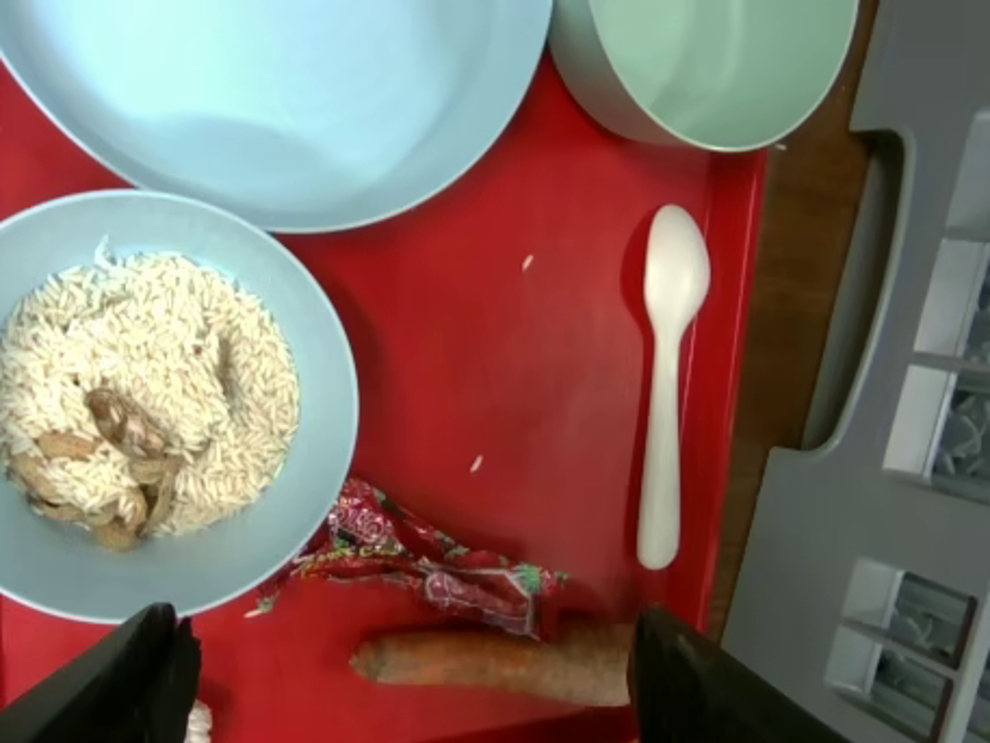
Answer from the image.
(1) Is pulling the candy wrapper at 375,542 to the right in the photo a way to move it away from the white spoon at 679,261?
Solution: no
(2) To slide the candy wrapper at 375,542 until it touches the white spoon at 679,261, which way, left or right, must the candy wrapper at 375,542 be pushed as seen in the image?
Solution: right
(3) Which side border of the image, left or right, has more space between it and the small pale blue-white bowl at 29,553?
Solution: right
